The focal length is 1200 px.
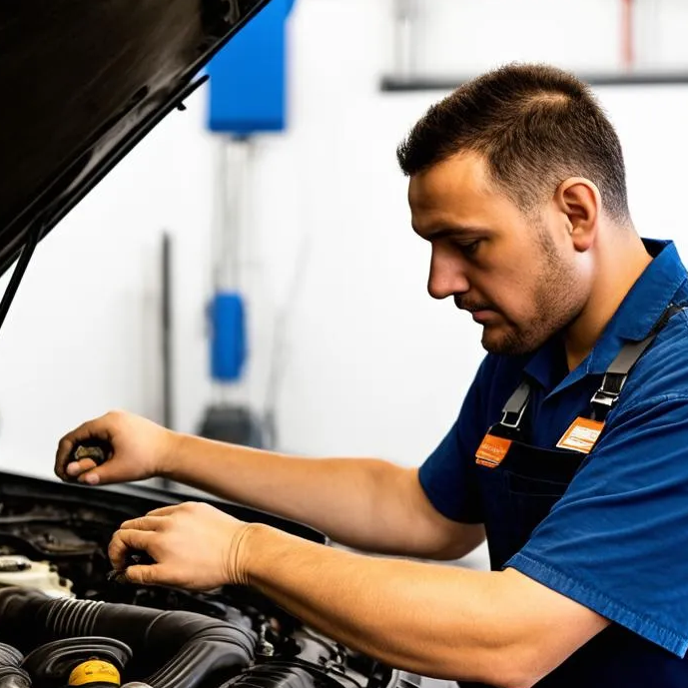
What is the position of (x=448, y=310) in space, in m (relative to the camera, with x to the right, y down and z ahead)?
(0.49, -0.16, 5.58)

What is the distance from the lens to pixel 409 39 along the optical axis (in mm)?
5701

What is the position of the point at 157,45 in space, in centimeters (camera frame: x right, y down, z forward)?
(-28, -45, 181)

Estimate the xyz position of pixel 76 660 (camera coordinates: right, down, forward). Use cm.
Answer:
(-37, 44, 164)

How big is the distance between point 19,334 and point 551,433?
4261 millimetres

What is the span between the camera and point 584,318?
156cm

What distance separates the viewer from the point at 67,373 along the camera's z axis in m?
5.76

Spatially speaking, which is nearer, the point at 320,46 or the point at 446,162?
the point at 446,162

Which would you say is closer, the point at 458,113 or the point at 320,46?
the point at 458,113

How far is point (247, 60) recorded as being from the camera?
5.45 metres

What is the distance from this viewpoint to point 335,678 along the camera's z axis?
68.6 inches

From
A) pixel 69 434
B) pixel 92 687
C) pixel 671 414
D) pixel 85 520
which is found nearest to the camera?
pixel 671 414

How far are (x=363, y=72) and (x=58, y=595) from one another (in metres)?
4.28

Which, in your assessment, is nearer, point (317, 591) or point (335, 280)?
point (317, 591)

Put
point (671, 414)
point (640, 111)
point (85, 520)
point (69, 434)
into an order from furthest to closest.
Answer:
point (640, 111)
point (85, 520)
point (69, 434)
point (671, 414)

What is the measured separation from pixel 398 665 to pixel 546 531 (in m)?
0.22

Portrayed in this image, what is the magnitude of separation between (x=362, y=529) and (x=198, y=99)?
434 cm

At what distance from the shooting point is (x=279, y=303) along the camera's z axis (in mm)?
6006

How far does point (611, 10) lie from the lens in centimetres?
542

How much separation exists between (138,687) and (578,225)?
803mm

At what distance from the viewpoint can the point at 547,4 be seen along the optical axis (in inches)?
217

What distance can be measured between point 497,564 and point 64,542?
2.98 ft

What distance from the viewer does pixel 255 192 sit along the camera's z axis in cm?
602
